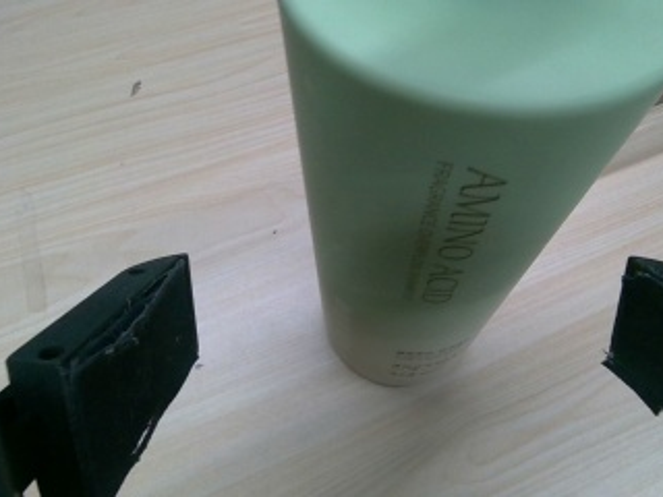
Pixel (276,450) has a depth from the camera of 207 millimetres.
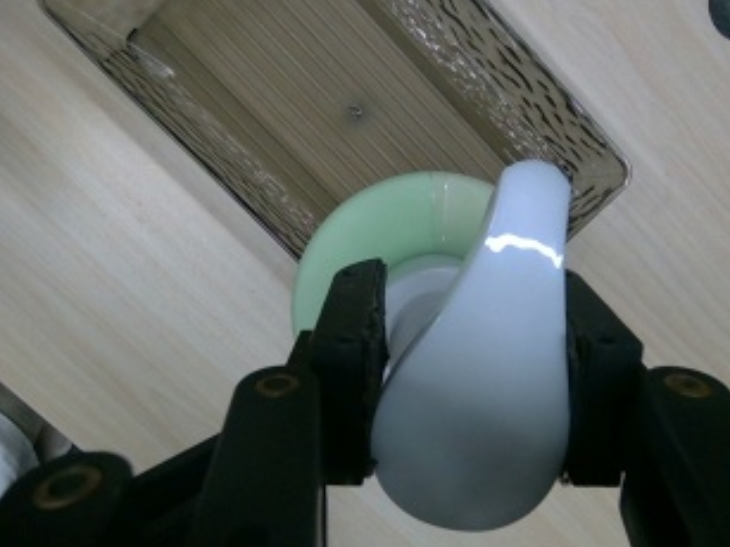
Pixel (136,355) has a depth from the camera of 354 millimetres.
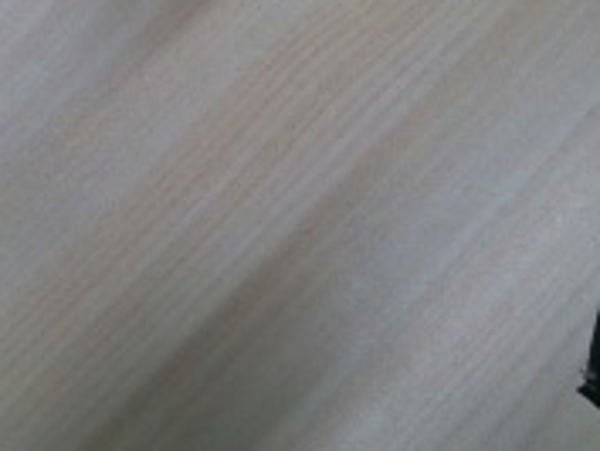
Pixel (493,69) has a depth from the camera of 166 millimetres.
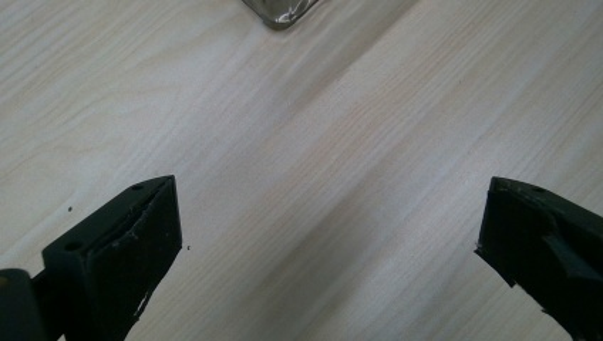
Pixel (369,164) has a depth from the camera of 154 millimetres.
